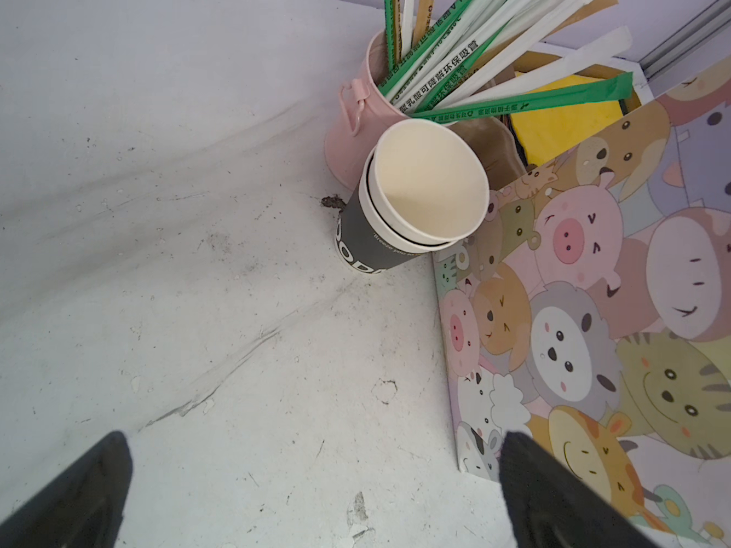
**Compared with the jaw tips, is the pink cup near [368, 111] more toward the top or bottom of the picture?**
The pink cup near [368, 111] is closer to the top edge than the jaw tips.

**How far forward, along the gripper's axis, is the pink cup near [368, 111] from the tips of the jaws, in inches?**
9.9 inches along the approach axis.

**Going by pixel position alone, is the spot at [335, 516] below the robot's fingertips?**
Yes.

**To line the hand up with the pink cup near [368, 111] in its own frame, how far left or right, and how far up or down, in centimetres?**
It's 4.3 centimetres to the right and 4.4 centimetres up in the gripper's frame.

